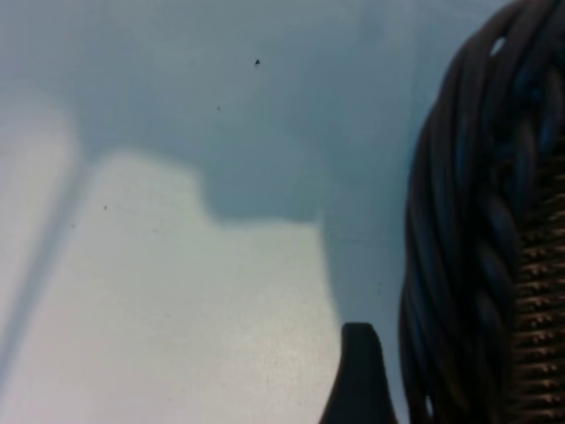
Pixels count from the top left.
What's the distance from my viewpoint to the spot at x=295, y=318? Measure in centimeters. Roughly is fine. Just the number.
16
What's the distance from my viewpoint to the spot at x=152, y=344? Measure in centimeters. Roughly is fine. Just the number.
16
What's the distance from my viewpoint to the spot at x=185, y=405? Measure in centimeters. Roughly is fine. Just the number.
16
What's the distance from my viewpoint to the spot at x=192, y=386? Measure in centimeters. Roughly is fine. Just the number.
16
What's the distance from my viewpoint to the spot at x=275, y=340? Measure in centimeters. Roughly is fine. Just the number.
16
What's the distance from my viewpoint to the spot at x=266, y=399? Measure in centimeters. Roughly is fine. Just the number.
16
